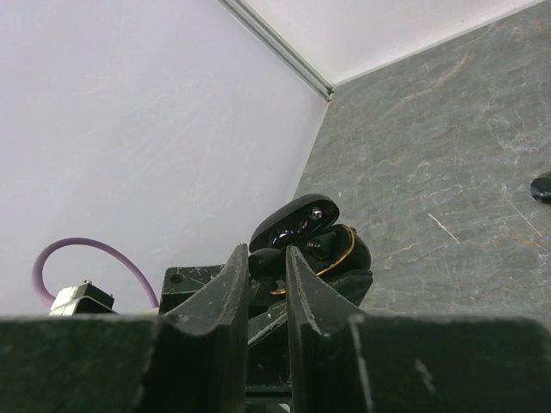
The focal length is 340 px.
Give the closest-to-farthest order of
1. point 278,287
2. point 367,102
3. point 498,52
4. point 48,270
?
point 278,287
point 498,52
point 48,270
point 367,102

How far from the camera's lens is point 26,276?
56.1 centimetres

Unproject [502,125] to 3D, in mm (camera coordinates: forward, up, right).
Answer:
(474, 117, 325)

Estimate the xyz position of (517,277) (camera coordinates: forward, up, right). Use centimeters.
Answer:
(37.4, -7.9, 27.4)

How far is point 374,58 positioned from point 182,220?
1.911ft

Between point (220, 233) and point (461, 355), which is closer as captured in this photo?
point (461, 355)

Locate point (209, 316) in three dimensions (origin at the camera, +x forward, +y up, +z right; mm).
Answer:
(76, -25, -15)

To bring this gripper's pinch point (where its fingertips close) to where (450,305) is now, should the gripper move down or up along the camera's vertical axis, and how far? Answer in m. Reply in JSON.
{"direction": "down", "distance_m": 0.102}

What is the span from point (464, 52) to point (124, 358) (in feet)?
2.38

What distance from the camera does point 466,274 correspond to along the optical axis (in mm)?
418

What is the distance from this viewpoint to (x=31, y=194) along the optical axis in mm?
566

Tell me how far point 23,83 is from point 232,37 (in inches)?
17.28

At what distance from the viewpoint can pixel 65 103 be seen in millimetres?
596

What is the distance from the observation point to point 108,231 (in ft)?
2.08

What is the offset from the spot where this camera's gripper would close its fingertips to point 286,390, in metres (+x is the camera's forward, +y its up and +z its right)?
(0.039, -0.082, 0.009)

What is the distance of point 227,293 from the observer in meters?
0.09

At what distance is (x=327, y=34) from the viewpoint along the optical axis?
786 mm

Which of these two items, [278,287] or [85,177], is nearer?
[278,287]

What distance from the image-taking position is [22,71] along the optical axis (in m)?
0.56

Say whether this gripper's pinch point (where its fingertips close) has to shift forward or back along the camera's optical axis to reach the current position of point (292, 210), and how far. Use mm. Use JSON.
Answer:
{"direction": "forward", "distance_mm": 21}

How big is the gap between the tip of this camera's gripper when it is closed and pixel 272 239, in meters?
0.02

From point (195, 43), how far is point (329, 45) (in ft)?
1.04

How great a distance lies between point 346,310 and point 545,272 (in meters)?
0.39

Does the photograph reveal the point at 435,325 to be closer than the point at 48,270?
Yes

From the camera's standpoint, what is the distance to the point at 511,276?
379mm

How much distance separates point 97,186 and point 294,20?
0.57 metres

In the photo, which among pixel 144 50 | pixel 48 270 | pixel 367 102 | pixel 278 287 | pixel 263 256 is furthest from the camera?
pixel 367 102
